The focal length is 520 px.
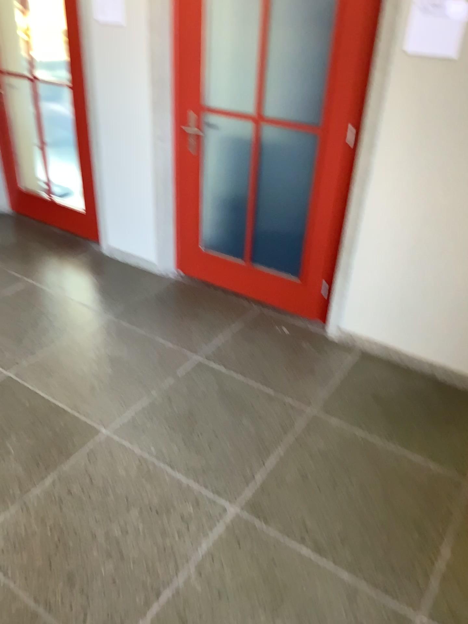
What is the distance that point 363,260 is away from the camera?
2.73 m

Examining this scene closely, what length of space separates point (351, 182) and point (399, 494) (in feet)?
4.85

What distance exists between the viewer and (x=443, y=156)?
2287 millimetres

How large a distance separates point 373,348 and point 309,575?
4.61 ft

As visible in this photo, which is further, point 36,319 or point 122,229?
point 122,229

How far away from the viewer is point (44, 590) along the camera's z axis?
1693 millimetres

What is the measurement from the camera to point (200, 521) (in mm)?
1941

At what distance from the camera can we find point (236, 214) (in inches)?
140

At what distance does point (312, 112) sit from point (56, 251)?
209cm

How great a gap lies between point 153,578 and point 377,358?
65.6 inches

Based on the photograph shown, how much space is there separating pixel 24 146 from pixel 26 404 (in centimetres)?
253

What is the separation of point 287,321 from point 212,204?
1037 mm

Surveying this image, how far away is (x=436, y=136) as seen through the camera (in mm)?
2275

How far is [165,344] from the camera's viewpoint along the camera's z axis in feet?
9.52

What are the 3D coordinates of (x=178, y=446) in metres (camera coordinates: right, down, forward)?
(-0.24, 0.61, 2.25)

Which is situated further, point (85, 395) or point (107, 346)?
point (107, 346)

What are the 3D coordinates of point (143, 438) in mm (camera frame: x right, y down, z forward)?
(-393, 588, 2281)

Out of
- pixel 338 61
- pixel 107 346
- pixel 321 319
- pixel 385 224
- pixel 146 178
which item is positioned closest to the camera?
pixel 338 61

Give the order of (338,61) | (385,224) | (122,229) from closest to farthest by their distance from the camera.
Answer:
(338,61), (385,224), (122,229)

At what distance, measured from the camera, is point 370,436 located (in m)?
2.36

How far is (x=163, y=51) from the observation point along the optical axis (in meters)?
2.97

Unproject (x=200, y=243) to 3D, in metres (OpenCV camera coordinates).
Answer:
(-0.23, -0.42, 3.56)

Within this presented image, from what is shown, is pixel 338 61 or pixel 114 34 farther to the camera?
pixel 114 34
